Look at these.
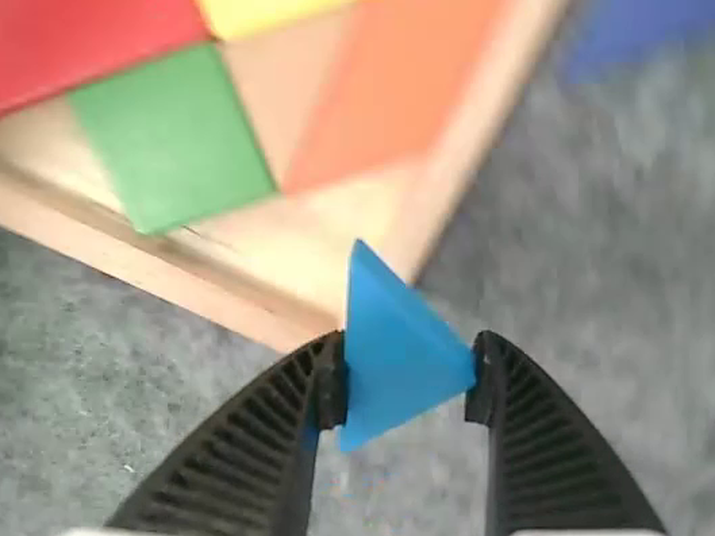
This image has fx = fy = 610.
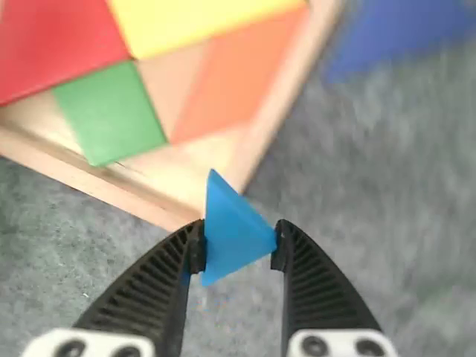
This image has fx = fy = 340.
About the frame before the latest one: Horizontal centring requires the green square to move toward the right.
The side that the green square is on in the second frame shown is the left.
